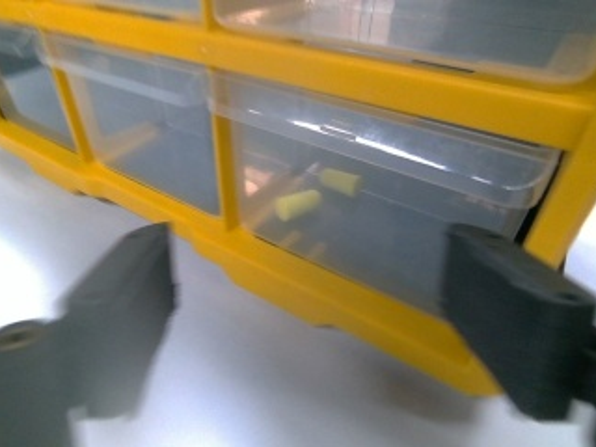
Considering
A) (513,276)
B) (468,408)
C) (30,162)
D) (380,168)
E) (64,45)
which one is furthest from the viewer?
(30,162)

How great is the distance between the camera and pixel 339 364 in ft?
0.570

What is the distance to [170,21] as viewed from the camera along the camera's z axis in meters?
0.153

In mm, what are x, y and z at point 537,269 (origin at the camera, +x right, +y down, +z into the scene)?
(45, 9, 79)

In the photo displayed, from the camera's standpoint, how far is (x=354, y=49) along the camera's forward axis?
0.122 meters

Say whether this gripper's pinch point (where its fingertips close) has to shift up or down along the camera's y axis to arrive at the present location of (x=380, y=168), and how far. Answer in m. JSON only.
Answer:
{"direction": "up", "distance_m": 0.025}

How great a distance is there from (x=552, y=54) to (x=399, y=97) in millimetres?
36

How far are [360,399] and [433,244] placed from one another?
69 millimetres

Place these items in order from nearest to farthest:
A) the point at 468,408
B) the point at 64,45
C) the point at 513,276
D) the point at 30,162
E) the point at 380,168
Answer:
the point at 513,276 < the point at 380,168 < the point at 468,408 < the point at 64,45 < the point at 30,162

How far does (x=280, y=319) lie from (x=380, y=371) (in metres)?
0.050

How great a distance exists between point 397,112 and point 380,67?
0.047 ft

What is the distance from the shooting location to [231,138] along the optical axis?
0.562 feet

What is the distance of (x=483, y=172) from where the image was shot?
112mm

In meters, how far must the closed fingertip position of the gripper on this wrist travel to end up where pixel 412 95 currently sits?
0.051

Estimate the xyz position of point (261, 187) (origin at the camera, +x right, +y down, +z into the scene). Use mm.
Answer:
(-16, -16, 178)

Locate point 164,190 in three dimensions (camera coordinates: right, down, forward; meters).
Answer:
(-0.075, -0.018, 0.224)

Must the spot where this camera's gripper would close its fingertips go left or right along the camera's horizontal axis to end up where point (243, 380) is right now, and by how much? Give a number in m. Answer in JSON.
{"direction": "left", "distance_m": 0.024}

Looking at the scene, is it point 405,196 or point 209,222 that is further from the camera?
point 209,222

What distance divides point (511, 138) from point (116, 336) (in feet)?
0.344

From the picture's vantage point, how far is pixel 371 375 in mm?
170

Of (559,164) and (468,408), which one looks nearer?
(559,164)

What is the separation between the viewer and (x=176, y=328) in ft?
0.607

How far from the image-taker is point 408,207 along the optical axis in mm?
142

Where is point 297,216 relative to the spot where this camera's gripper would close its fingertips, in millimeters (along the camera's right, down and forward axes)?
(-2, -9, 62)

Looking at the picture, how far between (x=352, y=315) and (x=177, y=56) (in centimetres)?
12.5

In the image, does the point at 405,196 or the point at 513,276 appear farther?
the point at 405,196

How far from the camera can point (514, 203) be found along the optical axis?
110 mm
